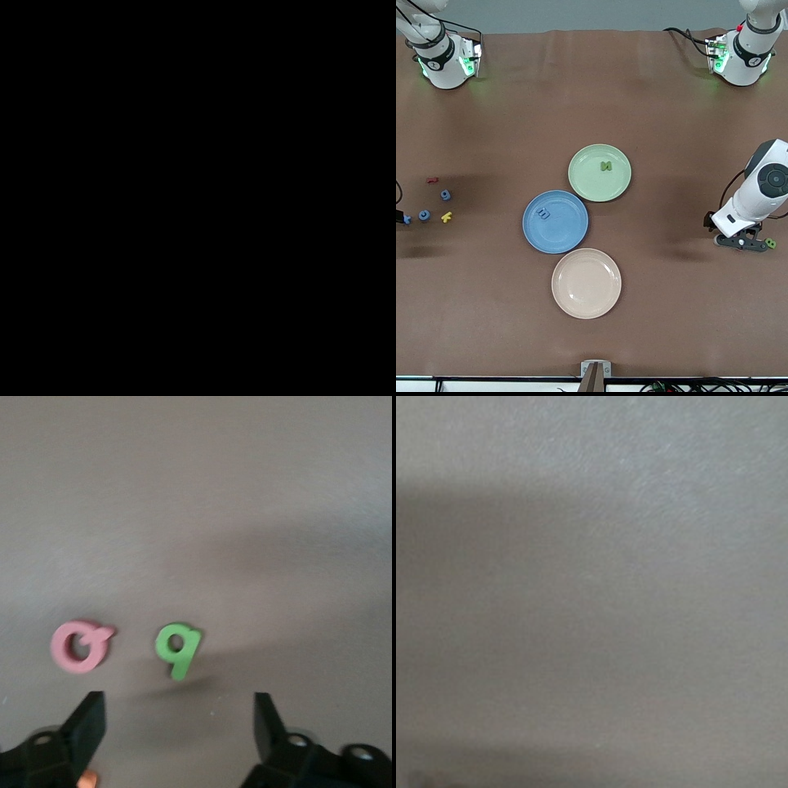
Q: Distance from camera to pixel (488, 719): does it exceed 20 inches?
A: no
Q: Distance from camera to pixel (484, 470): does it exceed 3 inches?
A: yes
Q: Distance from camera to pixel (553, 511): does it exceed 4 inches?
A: yes
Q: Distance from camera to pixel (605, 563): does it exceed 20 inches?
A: no
